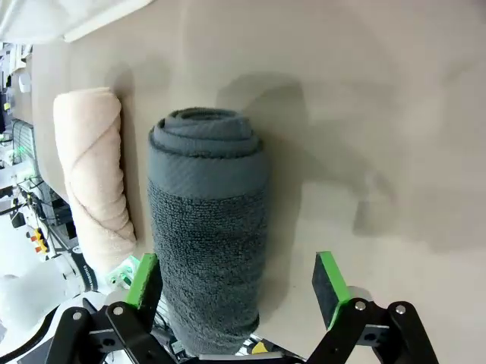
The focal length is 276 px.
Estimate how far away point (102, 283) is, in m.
0.613
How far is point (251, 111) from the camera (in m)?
0.192
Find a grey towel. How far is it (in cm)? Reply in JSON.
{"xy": [209, 227], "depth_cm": 15.0}
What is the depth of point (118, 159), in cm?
28.8
